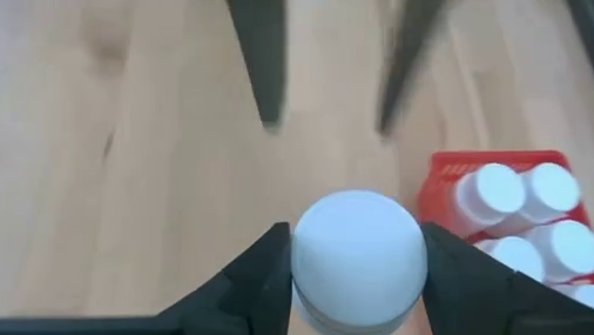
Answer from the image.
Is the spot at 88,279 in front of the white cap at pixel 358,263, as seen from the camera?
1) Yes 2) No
2)
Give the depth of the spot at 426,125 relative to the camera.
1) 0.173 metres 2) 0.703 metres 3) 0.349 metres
3)
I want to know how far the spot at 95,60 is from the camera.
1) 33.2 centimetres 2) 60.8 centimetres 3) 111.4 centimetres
1)
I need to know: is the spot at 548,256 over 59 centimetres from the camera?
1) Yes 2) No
2)
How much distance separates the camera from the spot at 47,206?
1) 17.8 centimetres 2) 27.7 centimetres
2)
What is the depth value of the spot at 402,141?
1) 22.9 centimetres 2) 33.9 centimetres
2)
